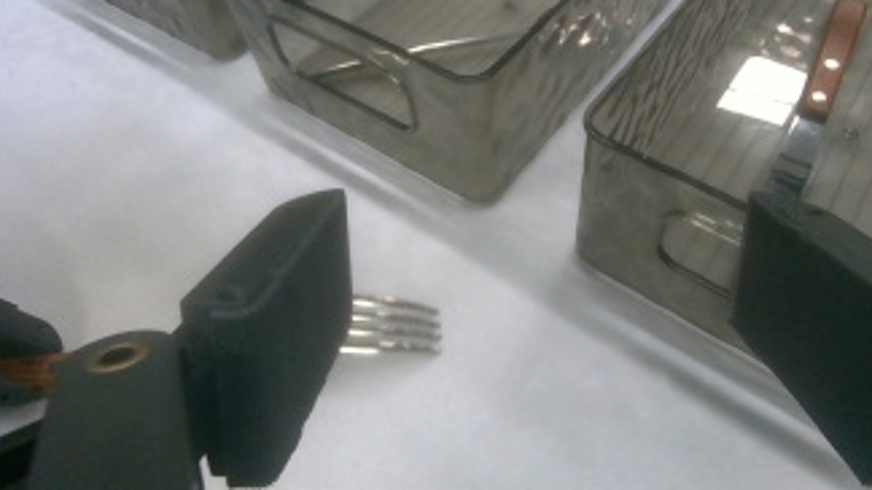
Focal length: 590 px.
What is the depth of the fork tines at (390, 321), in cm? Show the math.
Physical span ~ 2.0 cm
Opposite edges: (390, 297), (390, 351)
Apparent span = 351 - 297 = 54 px
Distance = focal length * physical span / apparent span = 590 * 2.0 / 54 = 21.9 cm
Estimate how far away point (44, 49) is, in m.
0.349
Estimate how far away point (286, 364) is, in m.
0.069
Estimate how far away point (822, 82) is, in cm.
28.4
